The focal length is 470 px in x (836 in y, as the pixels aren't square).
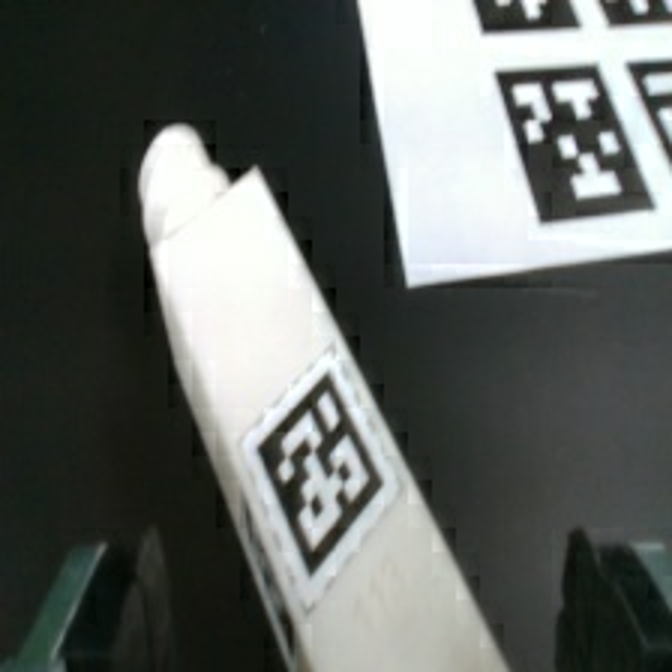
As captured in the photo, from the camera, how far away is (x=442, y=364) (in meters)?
0.148

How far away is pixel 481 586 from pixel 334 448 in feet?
0.168

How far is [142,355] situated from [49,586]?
0.042 meters

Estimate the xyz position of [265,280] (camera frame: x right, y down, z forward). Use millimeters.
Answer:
(-18, -7, 116)

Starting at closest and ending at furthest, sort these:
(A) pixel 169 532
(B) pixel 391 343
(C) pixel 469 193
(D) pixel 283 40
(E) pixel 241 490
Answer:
(E) pixel 241 490
(A) pixel 169 532
(B) pixel 391 343
(C) pixel 469 193
(D) pixel 283 40

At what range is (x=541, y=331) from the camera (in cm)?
15.4

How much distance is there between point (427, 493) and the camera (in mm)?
133

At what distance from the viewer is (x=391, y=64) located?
0.194 meters

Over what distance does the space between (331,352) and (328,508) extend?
0.022 metres

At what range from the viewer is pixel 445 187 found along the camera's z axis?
0.568 ft

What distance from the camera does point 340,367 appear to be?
0.108m

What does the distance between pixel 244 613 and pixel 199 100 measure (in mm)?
112

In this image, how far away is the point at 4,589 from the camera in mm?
117

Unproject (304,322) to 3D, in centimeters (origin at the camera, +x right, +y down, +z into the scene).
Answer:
(-0.9, -0.1, 11.2)

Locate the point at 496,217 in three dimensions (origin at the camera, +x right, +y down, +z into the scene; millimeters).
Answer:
(56, -23, 170)

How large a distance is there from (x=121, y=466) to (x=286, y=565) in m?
0.062

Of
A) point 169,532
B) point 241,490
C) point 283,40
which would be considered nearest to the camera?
point 241,490

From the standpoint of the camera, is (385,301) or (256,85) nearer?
(385,301)

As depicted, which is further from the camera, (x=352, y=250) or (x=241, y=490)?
(x=352, y=250)

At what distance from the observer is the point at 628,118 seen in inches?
7.63

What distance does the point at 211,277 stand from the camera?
0.115m

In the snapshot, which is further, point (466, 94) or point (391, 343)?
point (466, 94)

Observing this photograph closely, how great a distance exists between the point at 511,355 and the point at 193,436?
9.8cm
